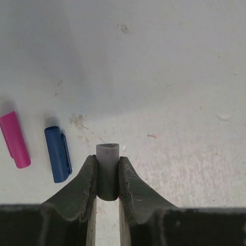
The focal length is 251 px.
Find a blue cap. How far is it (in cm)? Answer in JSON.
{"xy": [58, 154], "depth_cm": 18.0}
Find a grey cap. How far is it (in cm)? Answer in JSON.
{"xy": [108, 151], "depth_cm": 13.0}
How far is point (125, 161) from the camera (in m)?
0.13
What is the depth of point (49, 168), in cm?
19.5
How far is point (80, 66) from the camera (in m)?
0.17
